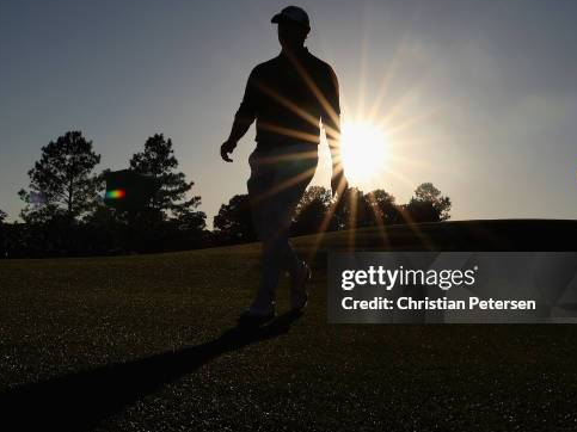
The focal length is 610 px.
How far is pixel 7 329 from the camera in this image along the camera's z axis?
4.24 metres

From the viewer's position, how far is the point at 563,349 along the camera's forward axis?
434 cm

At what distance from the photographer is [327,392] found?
2787 millimetres

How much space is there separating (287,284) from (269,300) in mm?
4425

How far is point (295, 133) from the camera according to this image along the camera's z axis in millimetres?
5122

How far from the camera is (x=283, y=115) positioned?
5150 mm

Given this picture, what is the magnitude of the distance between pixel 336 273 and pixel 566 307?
11.4 feet

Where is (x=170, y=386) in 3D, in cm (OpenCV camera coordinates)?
(-54, 78, 276)

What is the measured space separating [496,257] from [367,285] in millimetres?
3627

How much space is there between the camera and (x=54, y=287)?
779 cm

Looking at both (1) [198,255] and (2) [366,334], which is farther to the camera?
(1) [198,255]

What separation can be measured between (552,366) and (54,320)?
3585 millimetres

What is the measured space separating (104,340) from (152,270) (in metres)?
7.74

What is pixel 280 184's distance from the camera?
199 inches

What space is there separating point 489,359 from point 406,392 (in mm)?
1156

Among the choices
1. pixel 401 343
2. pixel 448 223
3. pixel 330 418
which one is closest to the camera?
pixel 330 418

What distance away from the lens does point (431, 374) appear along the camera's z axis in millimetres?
3268

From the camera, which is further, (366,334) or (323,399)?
(366,334)

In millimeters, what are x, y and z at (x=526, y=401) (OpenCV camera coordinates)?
(1056, 826, 2762)

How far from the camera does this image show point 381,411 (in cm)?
251

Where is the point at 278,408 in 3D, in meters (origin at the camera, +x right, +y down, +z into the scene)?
(-0.04, 0.78, 2.48)

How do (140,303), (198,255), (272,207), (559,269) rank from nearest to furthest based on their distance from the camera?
(272,207) < (140,303) < (559,269) < (198,255)
